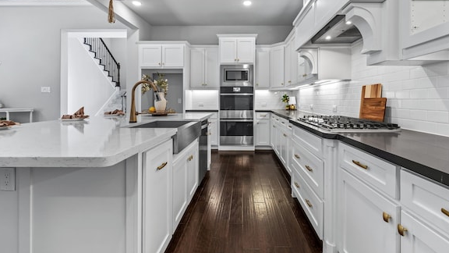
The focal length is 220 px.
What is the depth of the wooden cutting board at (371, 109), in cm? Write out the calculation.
Edge pixels: (359, 109), (386, 109)
Actual size ≈ 24.9 cm
Size in the image = 386 − 359 = 27 px
Depth = focal length × actual size / size in the image = 220 × 24.9 / 27 = 202.9 cm
